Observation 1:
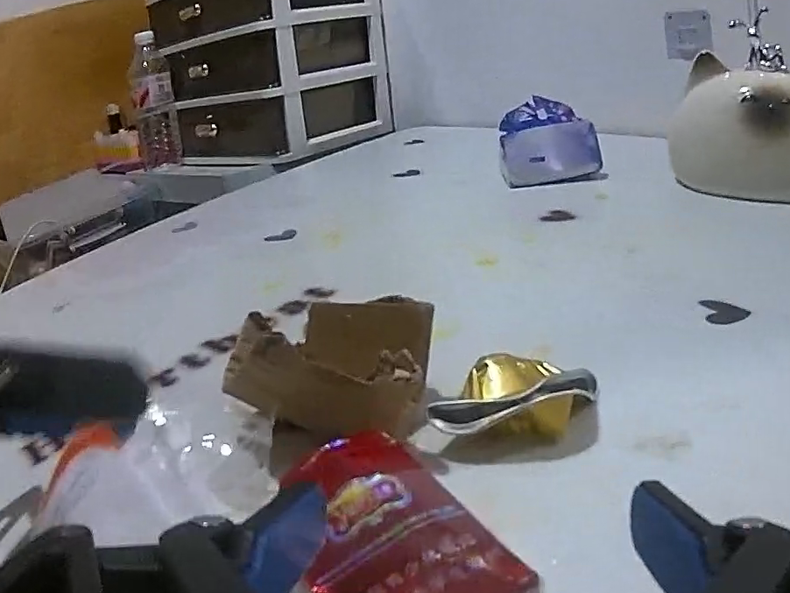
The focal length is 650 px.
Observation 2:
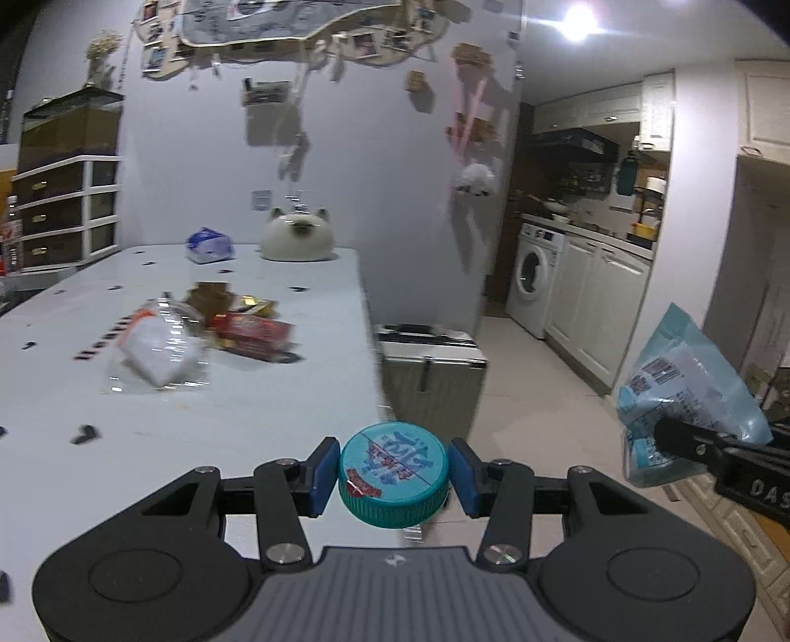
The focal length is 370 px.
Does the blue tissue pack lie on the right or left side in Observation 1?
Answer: Right.
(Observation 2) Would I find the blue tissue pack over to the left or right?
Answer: Left.
